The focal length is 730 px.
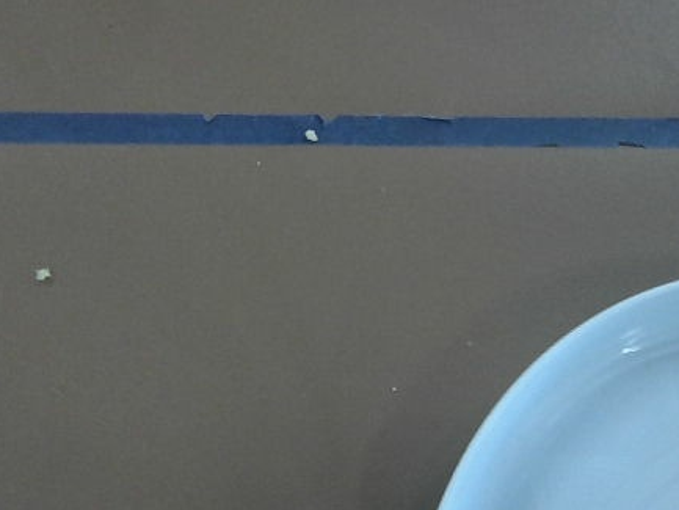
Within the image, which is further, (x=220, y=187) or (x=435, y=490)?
(x=220, y=187)

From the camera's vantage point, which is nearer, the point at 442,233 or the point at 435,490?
the point at 435,490

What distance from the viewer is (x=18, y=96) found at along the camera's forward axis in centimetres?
21.2

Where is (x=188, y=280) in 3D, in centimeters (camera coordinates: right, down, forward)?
(-3.9, 0.6, 19.4)

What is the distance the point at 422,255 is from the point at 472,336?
2.6cm

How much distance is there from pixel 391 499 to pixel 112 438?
0.07 metres

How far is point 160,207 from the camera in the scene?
0.20 metres

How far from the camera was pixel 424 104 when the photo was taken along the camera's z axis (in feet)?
0.70

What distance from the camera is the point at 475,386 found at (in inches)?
7.24

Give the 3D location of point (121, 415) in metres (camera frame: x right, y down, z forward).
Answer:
(-0.053, 0.039, 0.182)

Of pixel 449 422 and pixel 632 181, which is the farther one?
pixel 632 181

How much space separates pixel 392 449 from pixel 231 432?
3.9 cm

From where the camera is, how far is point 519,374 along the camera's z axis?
18.5 centimetres

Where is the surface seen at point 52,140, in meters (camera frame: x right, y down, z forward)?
(-0.079, -0.032, 0.207)

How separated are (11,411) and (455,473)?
10.7cm

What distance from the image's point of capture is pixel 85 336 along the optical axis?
0.19m

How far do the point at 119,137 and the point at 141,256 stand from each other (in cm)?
3.6

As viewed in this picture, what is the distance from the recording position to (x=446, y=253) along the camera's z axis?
196 millimetres

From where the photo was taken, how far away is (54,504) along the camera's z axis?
0.576 feet

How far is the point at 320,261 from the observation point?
19.5 cm

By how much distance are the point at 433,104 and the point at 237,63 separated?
59 millimetres
